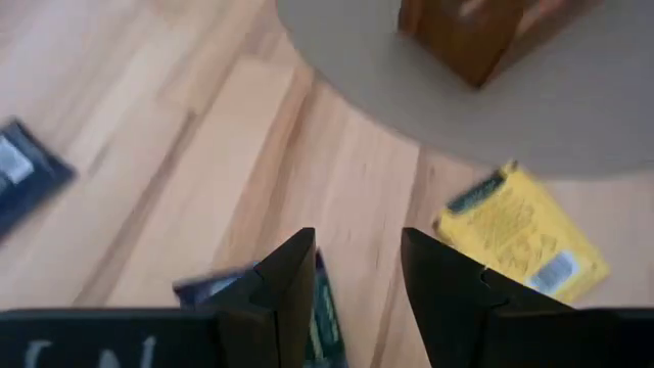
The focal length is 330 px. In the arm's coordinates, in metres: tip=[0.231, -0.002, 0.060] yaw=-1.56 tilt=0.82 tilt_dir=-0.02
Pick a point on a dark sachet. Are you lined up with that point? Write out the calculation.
Dark sachet: pixel (325, 311)
Where the gripper would land, going straight down: (345, 284)
Offset right in the picture ≈ -0.010 m
Offset up in the picture ≈ -0.014 m
Picture right, in the arm's axes = (cos(yaw), sin(yaw)) = (cos(-1.56), sin(-1.56)) = (0.011, -1.000)
Picture up, in the arm's axes = (-sin(yaw), cos(yaw)) = (1.000, 0.011)
Move = offset right × picture right + offset up × picture up = -0.010 × (0.011, -1.000) + (-0.014) × (1.000, 0.011) = (-0.014, 0.010) m
Goal = tip + move = (0.231, -0.002) + (-0.014, 0.010) = (0.217, 0.008) m
Distance to move = √((-0.014)² + 0.010²) = 0.017 m
Lined up (within 0.02 m)? 0.017 < 0.02, so yes
